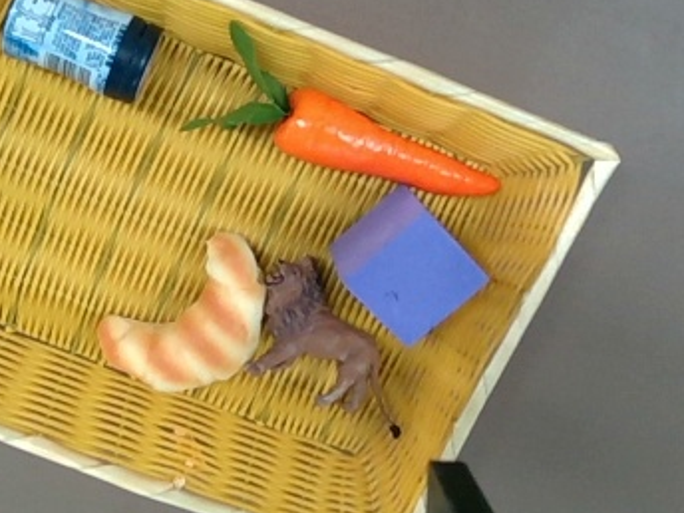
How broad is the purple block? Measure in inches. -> 3.0 inches
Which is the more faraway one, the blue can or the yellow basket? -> the yellow basket
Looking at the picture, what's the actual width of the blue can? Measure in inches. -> 1.7 inches
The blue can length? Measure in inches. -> 3.2 inches
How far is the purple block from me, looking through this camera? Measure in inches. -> 17.1 inches
